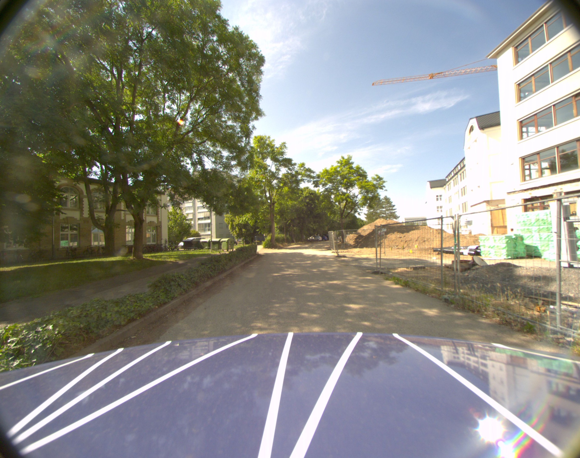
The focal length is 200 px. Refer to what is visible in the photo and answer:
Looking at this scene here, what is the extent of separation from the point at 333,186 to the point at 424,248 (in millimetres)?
12549

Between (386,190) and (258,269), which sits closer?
(258,269)

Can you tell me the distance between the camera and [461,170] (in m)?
51.7

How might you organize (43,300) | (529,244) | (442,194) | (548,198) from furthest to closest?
(442,194), (548,198), (529,244), (43,300)

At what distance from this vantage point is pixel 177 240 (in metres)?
40.7

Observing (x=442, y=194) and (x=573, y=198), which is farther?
(x=442, y=194)

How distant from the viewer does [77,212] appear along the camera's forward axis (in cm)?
1922

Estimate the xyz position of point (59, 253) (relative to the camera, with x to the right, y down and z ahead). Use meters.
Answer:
(-20.54, 2.01, 18.05)

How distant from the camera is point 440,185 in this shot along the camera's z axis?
230 feet

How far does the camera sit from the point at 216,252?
20.5 metres

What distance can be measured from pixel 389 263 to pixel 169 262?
1347cm

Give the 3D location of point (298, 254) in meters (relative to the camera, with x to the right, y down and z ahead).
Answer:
(0.65, 2.14, 18.88)

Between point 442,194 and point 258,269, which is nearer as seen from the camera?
point 258,269

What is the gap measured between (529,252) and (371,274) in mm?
10614

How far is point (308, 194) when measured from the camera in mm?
36377

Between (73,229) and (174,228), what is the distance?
20136 mm

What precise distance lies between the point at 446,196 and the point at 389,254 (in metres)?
68.4

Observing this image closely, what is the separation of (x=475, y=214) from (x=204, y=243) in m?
44.3

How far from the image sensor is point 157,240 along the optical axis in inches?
1013

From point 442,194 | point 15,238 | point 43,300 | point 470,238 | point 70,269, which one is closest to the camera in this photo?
point 43,300

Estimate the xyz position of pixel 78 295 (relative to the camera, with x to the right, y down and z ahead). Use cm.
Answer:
(-618, 186, 591)

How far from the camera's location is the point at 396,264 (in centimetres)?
1173

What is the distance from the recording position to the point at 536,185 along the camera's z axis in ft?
62.9
